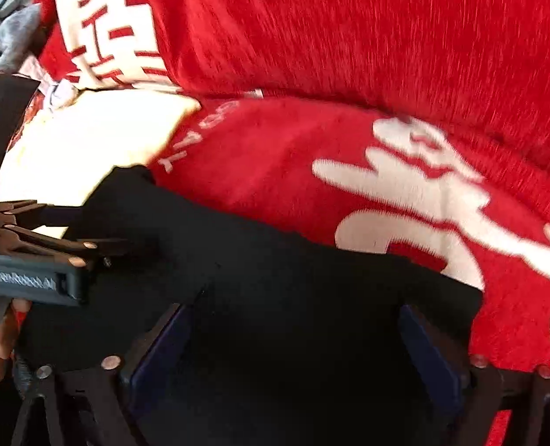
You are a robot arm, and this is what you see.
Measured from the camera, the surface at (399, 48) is 177 millimeters away.
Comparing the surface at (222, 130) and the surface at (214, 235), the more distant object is the surface at (222, 130).
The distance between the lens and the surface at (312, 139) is 258 millimeters.
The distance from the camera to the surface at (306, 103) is 296 millimeters.
